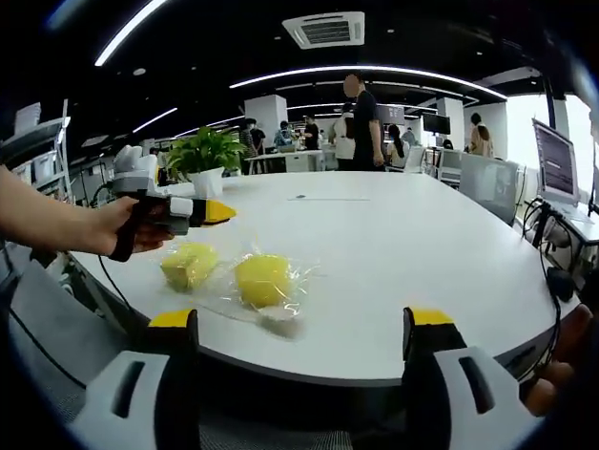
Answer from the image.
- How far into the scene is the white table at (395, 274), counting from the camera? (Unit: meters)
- about 0.283 m
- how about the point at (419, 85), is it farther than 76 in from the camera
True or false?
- true
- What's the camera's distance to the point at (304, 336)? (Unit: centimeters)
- about 20.2 cm
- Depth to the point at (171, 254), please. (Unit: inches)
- about 12.3 in
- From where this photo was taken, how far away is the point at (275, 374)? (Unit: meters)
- about 0.162 m
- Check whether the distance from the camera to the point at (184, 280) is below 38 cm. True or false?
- true
